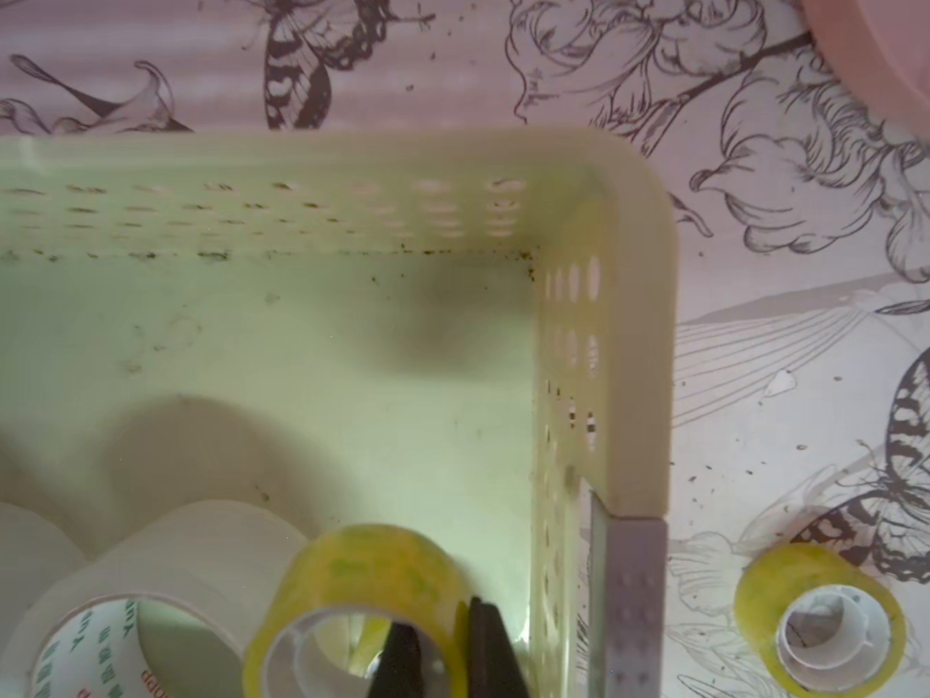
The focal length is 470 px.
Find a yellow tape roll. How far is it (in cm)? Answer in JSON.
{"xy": [820, 619], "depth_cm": 17.2}
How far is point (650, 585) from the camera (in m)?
0.09
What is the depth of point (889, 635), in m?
0.15
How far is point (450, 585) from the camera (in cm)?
9.4
